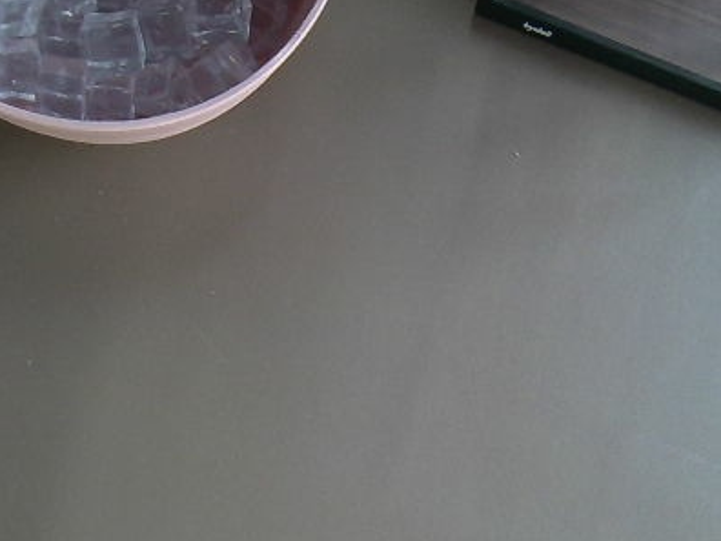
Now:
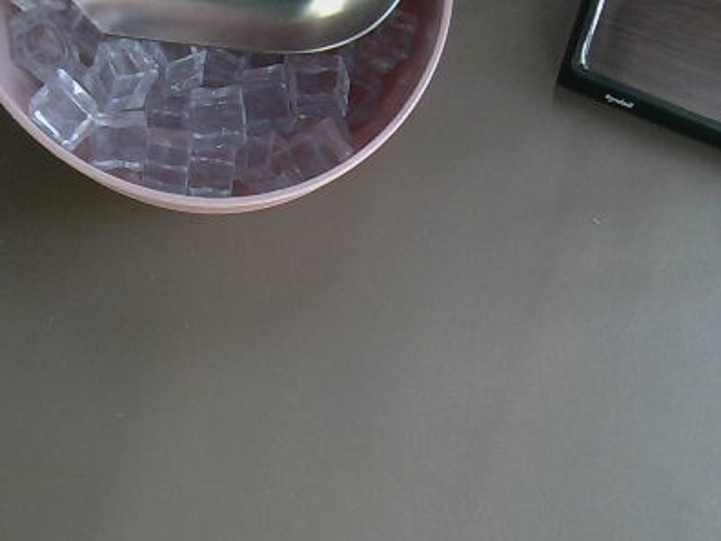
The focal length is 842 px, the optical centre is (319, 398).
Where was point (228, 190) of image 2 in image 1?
[128, 120]
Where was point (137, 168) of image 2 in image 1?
[32, 99]
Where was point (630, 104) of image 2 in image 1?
[549, 33]
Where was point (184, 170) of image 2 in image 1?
[80, 99]
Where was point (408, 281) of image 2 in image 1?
[326, 218]
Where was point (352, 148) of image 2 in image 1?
[251, 71]
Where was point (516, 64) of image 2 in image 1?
out of view
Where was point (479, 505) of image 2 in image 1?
[404, 445]
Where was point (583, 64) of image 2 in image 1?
out of view
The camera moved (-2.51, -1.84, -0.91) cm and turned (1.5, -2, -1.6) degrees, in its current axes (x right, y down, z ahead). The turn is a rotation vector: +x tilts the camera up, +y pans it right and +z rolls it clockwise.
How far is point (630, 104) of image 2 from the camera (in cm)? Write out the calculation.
Match in image 1: (549, 33)
Lens distortion: small
Corrected for the turn = (549, 33) rotated by (-1.5, 2, 1.6) degrees = (588, 62)
Parallax in x = 588 − 630 = -42 px
Pixels from centre = 588 − 319 = 269 px
Depth = (focal length × move right − pixels from centre × move ahead) ÷ parallax = (842 × (-2.51) − 269 × (-0.91)) ÷ (-42) = (-2113.42 − (-244.79)) ÷ (-42) = -1868.63 ÷ (-42) = 44.5 cm
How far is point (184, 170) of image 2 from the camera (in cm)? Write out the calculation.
Match in image 1: (80, 99)
Lens distortion: small
Corrected for the turn = (80, 99) rotated by (-1.5, 2, 1.6) degrees = (121, 120)
Parallax in x = 121 − 184 = -63 px
Pixels from centre = 121 − 319 = -198 px
Depth = (focal length × move right − pixels from centre × move ahead) ÷ parallax = (842 × (-2.51) − (-198) × (-0.91)) ÷ (-63) = (-2113.42 − 180.18) ÷ (-63) = -2293.6 ÷ (-63) = 36.4 cm
